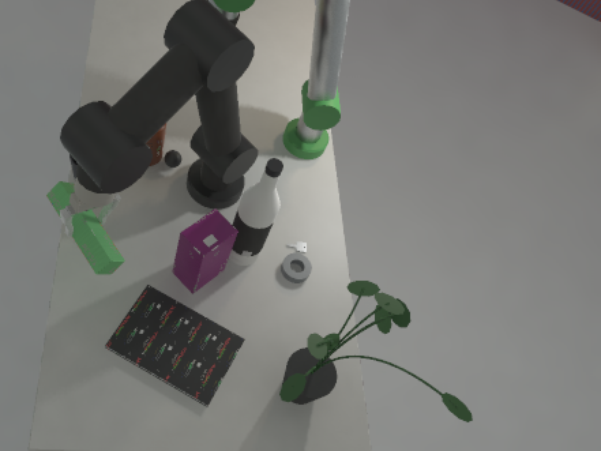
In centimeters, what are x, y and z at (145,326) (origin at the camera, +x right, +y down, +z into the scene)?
(-29.9, 19.5, 118.5)

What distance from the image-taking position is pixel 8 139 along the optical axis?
92.29 inches

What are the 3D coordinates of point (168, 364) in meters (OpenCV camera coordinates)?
(-0.248, 0.261, 1.158)

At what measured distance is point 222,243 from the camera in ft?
3.83

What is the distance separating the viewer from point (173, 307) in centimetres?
122.3

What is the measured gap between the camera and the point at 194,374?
3.814 feet

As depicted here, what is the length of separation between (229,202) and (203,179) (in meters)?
0.08

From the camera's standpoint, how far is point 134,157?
93.1cm

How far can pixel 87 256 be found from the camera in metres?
1.09

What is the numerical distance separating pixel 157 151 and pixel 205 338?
1.427ft

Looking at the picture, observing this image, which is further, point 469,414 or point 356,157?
point 356,157

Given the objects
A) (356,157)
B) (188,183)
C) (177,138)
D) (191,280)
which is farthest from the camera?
(356,157)

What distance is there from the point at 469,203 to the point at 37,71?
192.4 cm

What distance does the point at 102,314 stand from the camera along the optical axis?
1.19 meters

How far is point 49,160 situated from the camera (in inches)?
92.33

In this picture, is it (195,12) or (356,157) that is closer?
(195,12)

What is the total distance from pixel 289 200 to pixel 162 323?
43.1 cm
